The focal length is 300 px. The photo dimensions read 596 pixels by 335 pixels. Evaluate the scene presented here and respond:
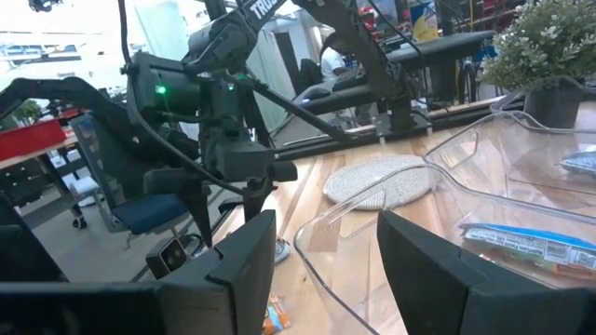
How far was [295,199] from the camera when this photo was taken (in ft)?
1.904

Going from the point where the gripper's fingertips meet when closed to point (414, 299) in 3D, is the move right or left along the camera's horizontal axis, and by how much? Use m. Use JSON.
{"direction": "right", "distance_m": 0.020}

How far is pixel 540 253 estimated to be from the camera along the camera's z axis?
0.277m

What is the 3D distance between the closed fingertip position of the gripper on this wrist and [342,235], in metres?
0.332

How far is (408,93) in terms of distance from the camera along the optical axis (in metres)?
0.688

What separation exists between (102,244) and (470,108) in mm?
3110

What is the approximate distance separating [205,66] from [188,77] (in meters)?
0.023

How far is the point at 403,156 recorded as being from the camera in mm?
599

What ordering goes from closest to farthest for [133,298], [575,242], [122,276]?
[133,298] → [575,242] → [122,276]

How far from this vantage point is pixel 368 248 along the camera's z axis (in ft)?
1.270

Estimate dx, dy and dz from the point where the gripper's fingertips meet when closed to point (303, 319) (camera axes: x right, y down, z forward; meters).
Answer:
(-0.006, 0.136, 0.202)

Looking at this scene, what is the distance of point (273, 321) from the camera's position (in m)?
0.306

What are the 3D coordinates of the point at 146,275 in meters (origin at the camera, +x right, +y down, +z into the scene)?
(-1.040, 0.729, 2.057)

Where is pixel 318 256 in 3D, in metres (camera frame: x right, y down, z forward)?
(0.025, 0.115, 0.402)

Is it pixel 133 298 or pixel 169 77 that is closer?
pixel 133 298

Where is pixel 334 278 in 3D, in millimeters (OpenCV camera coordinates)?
(42, 128, 354)

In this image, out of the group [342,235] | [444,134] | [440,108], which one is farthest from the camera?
[440,108]

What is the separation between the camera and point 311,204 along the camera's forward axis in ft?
1.776

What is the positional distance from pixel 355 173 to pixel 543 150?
0.948 ft

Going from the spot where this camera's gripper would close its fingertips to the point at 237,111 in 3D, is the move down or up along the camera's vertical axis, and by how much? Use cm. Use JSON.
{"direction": "up", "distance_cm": 8.9}

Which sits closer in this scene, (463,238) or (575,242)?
(575,242)

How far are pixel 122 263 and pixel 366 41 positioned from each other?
2470 mm

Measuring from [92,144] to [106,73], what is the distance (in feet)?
11.520

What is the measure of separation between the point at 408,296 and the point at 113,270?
2690 millimetres

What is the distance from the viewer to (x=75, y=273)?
237.4 centimetres

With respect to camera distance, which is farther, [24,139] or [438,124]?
[24,139]

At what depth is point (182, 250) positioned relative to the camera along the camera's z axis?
453 mm
